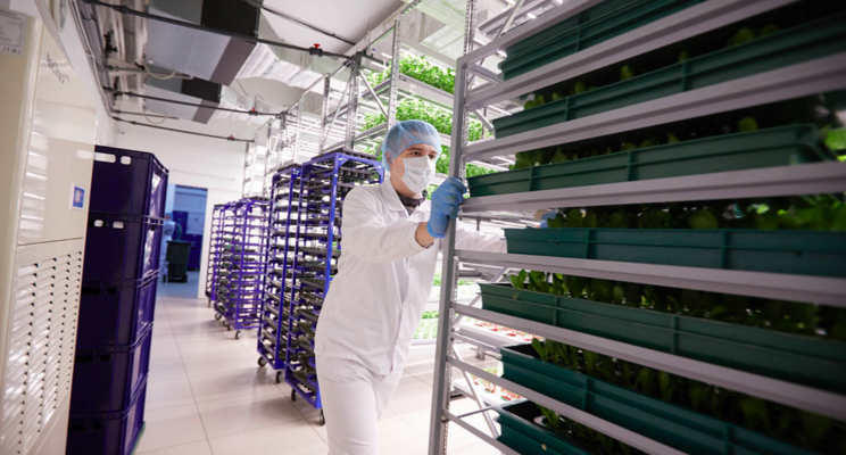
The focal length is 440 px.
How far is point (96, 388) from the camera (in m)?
2.011
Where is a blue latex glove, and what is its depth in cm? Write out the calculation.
Position in the image: (445, 206)
Edges: (432, 236), (456, 179)
Span in pixels = sqrt((456 - 432)**2 + (236 - 179)**2) = 62 px
Actual span ~ 17.0 cm
Distance = focal length * actual span / span in pixels = 440 * 17.0 / 62 = 120.6 cm
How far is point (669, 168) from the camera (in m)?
0.845
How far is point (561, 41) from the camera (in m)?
1.055
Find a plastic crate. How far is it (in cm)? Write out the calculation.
Position in the image: (665, 163)
Edges: (471, 187), (819, 142)
Span in pixels = sqrt((819 - 471)**2 + (187 - 142)**2) = 351 px
Actual span ~ 65.6 cm
Distance = focal length * actual span / span in pixels = 440 * 65.6 / 351 = 82.2 cm
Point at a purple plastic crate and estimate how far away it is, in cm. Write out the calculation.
Position in the image: (109, 377)
Edges: (71, 408), (151, 339)
Span in pixels = sqrt((151 - 71)**2 + (408 - 339)**2) = 106 px
Actual span ~ 48.5 cm
Distance = focal length * actual span / span in pixels = 440 * 48.5 / 106 = 201.3 cm
